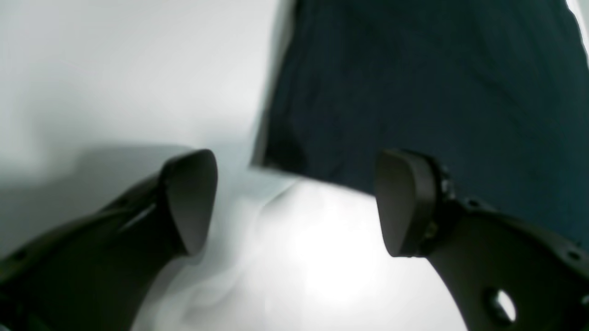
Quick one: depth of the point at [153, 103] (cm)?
~11 cm
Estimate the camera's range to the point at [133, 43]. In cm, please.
~11 cm
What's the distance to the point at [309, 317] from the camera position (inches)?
~6 in
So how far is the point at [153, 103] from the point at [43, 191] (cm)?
~5 cm
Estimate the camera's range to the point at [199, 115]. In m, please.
~0.12 m
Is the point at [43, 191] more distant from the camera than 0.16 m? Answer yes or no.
no
